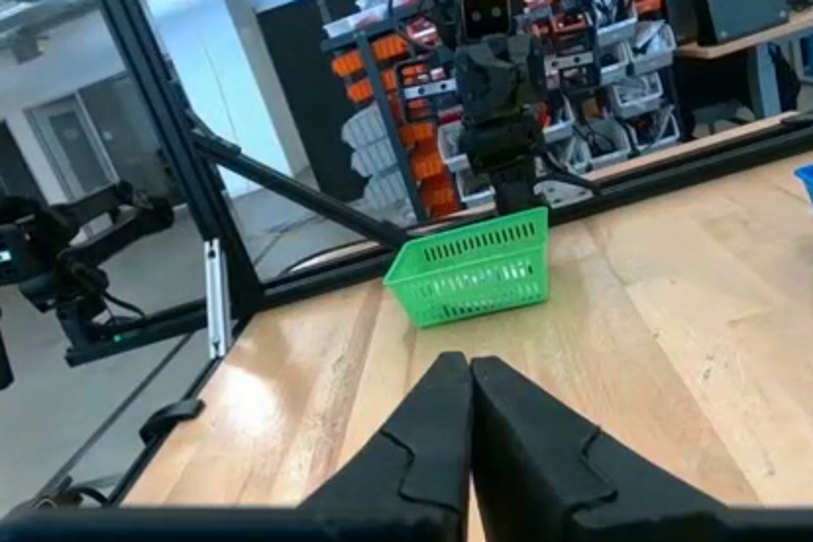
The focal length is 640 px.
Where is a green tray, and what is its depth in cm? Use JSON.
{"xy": [466, 273], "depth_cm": 56.1}
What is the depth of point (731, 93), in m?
2.511
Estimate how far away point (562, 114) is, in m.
2.311
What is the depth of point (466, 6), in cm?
58.4
